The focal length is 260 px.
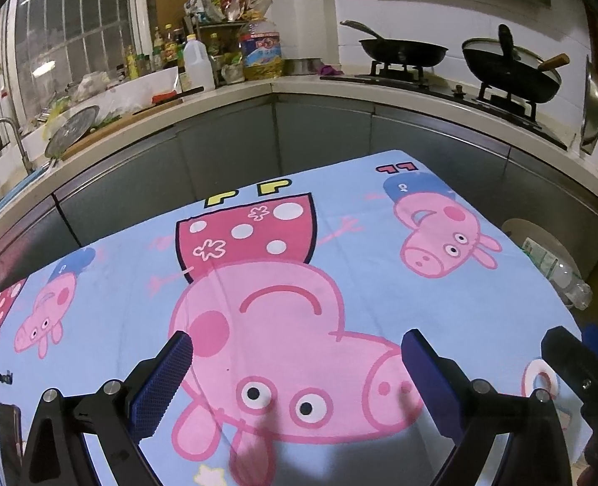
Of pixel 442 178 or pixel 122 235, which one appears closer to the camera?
pixel 122 235

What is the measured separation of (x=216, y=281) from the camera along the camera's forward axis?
0.903 ft

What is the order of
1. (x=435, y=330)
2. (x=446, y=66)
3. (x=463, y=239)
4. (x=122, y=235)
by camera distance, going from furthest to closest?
(x=446, y=66)
(x=122, y=235)
(x=463, y=239)
(x=435, y=330)

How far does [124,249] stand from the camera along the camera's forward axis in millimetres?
335

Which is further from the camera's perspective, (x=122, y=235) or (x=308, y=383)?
(x=122, y=235)

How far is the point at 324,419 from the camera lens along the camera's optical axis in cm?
16.7

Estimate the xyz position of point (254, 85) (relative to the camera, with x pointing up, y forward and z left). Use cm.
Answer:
(54.6, 75.6, 14.9)

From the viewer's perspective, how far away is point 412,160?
0.45 m

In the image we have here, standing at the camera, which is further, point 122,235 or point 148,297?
point 122,235

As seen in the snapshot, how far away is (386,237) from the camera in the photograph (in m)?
0.31

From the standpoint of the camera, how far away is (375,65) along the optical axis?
0.76 metres

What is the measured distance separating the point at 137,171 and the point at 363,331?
67.3 cm

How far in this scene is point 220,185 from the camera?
82.2 centimetres

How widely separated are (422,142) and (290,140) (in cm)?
48.0

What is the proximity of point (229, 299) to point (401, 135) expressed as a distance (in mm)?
603

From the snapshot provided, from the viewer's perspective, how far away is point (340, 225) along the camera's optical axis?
1.081 ft

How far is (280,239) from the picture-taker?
1.043ft

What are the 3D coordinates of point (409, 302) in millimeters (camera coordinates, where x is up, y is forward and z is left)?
(-59, 241, -113)

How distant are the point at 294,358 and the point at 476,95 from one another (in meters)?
1.15

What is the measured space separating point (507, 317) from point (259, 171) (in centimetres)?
88.5

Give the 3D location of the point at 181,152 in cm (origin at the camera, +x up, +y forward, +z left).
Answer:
(27.0, 66.5, 34.1)

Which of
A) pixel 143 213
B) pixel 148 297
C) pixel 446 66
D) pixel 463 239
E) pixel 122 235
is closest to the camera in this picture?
pixel 148 297

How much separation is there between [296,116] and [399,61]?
404 mm
